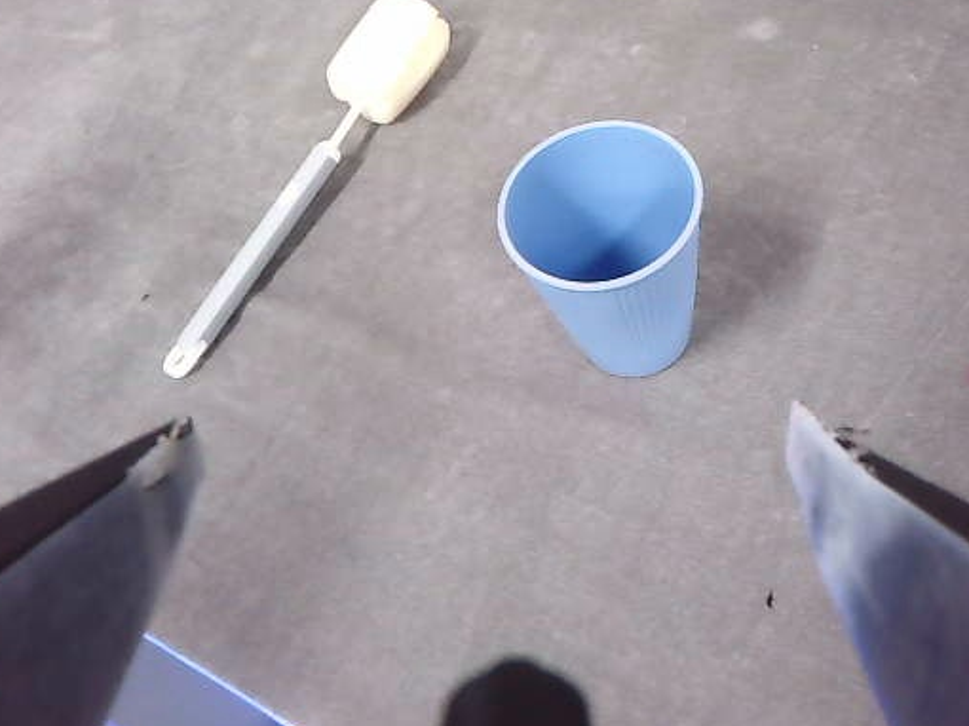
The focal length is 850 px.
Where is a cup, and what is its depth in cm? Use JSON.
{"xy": [599, 208], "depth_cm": 40.2}
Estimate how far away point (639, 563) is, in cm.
36.9
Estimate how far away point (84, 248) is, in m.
0.567
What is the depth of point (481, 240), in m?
0.486
